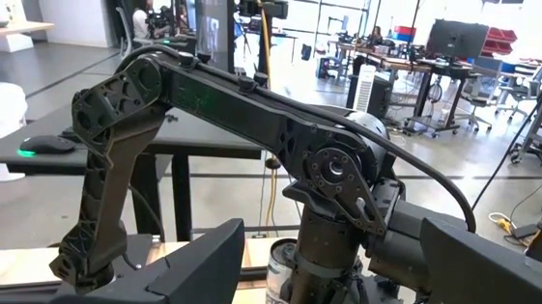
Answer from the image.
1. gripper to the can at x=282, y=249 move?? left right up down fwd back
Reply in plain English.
The three-part move needed to put the fingertips on the can at x=282, y=249 is 4.7 centimeters to the left, 19.3 centimeters down and 27.7 centimeters forward.
